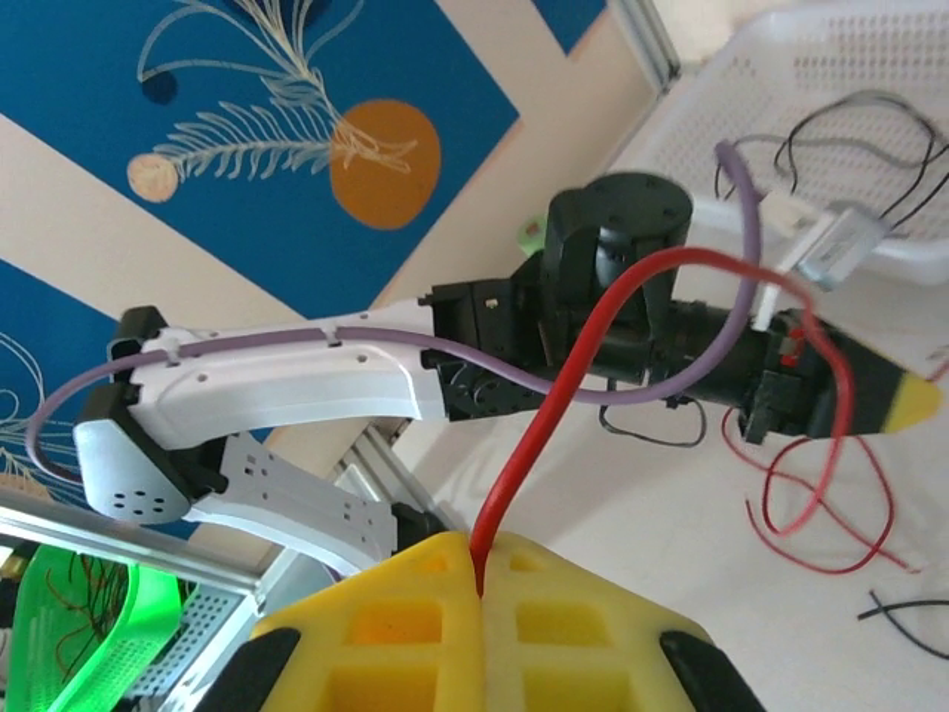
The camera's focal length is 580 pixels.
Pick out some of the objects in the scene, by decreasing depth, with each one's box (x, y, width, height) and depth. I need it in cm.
1. green plastic basket: [6, 546, 176, 166], 82.1 cm
2. white plastic basket: [630, 0, 319, 285], 67.5 cm

